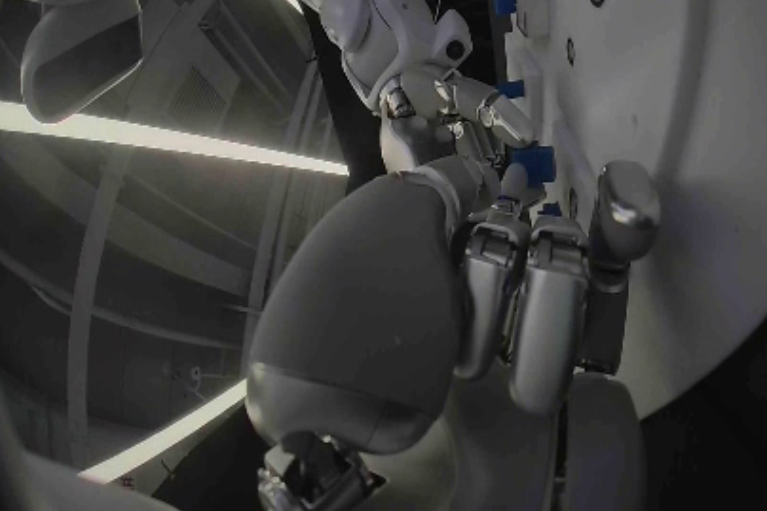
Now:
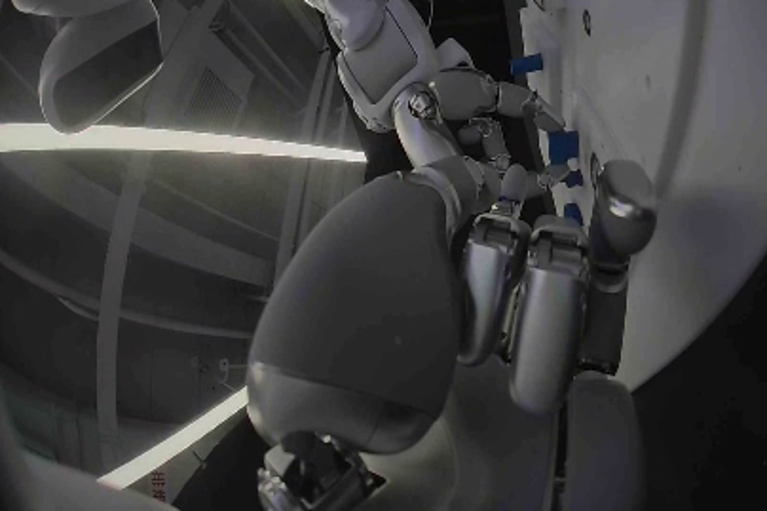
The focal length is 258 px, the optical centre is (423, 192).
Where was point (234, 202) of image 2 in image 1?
[213, 206]
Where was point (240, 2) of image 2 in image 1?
[230, 4]
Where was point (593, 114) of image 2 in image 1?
[573, 148]
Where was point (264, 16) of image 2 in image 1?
[255, 20]
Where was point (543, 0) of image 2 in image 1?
[527, 26]
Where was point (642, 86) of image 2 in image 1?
[627, 124]
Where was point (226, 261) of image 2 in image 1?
[202, 266]
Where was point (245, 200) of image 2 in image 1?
[225, 205]
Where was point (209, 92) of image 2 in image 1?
[194, 91]
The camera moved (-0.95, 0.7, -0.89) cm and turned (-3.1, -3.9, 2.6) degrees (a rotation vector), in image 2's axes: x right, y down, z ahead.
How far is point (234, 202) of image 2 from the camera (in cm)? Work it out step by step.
Match in image 1: (213, 206)
Lens distortion: too large to triangulate
Depth ≈ 217.9 cm
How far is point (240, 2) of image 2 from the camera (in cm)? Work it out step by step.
Match in image 1: (230, 4)
Lens distortion: too large to triangulate
Depth ≈ 218.3 cm
